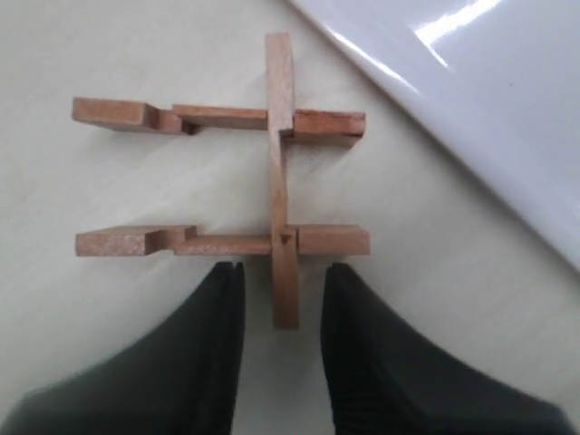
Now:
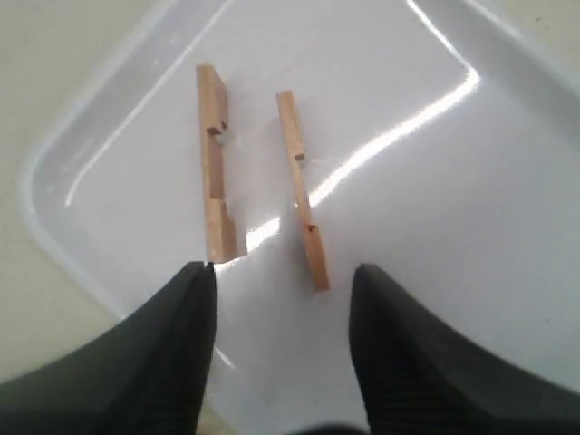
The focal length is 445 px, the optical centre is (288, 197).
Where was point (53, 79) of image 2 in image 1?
out of view
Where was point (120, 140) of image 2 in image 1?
out of view
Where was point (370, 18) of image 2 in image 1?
out of view
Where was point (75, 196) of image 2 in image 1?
out of view
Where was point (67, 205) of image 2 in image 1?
out of view
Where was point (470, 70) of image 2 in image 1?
out of view
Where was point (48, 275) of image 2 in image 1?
out of view
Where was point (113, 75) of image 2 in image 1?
out of view
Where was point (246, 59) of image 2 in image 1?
out of view
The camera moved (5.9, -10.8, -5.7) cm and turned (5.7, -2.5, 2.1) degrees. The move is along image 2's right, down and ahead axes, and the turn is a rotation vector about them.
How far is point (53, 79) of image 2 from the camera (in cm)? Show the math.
In image 1: out of view, so can't triangulate
Depth ≈ 21.0 cm
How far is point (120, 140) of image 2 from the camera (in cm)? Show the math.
In image 1: out of view, so can't triangulate
Depth ≈ 20.5 cm
